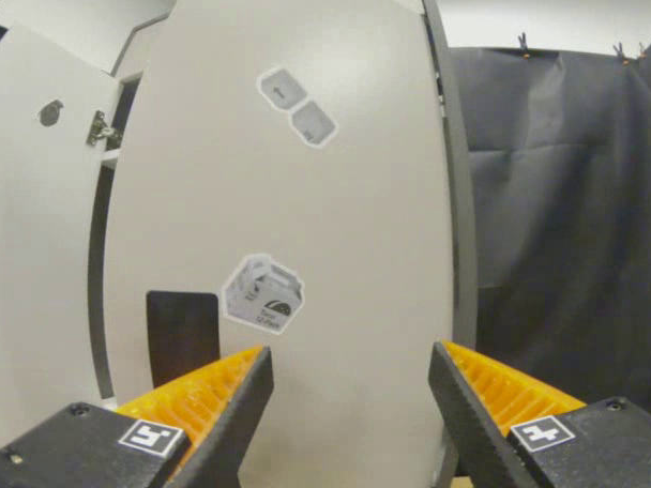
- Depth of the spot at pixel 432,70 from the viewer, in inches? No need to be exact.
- That's 11 inches.
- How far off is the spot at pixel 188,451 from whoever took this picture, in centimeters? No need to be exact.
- About 7 centimeters.
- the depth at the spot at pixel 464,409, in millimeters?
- Somewhere near 101 millimeters.
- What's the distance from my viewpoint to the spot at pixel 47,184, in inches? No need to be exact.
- Looks like 13 inches.
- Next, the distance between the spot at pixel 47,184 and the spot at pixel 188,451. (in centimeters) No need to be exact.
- roughly 44 centimeters
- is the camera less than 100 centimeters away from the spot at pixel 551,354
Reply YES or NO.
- YES.
